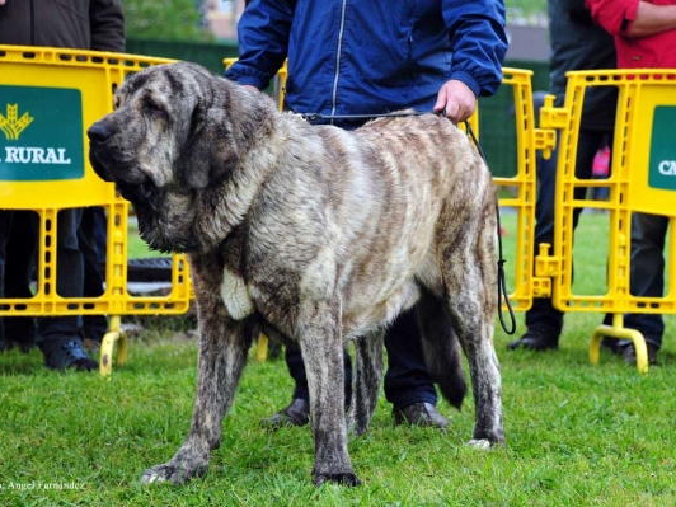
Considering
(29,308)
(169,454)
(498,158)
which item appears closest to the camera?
(169,454)

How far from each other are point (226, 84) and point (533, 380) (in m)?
3.18

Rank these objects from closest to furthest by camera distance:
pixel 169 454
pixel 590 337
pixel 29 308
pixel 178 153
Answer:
pixel 178 153 < pixel 169 454 < pixel 29 308 < pixel 590 337

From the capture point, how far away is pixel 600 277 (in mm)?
11094

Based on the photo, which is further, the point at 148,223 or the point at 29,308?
the point at 29,308

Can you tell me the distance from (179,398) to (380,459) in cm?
153

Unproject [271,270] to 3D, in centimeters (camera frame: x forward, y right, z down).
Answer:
(389, -24, 6)

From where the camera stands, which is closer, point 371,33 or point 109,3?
point 371,33

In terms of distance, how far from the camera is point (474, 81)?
471cm

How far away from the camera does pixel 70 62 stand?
20.5 ft

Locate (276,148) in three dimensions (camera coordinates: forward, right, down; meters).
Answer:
(3.94, -0.22, -0.38)

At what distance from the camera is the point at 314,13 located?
4890 mm

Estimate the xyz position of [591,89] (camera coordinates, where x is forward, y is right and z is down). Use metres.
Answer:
(7.51, 1.72, -1.11)

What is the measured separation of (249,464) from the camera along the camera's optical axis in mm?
4473

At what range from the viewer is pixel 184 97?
373 centimetres

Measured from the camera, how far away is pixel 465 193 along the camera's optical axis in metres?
4.74

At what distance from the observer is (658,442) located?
4.84 metres

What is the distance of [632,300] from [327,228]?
3.60m

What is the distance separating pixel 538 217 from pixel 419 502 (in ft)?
14.2

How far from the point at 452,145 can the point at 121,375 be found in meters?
2.56

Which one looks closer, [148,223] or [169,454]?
[148,223]

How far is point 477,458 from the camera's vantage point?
4483 mm

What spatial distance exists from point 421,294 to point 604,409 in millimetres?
1287
